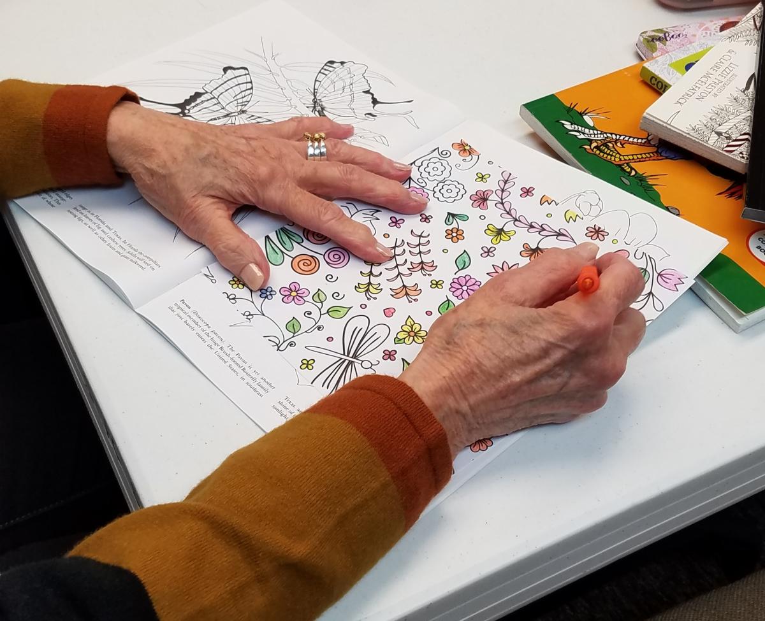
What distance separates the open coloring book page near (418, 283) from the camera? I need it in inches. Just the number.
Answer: 20.4
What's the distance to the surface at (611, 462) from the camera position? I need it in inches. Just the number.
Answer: 18.3
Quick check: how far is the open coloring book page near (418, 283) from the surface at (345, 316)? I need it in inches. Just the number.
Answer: 1.7
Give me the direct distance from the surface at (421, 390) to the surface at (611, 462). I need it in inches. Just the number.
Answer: 3.7
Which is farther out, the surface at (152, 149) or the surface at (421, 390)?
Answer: surface at (152, 149)
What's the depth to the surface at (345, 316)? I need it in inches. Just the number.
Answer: 19.9
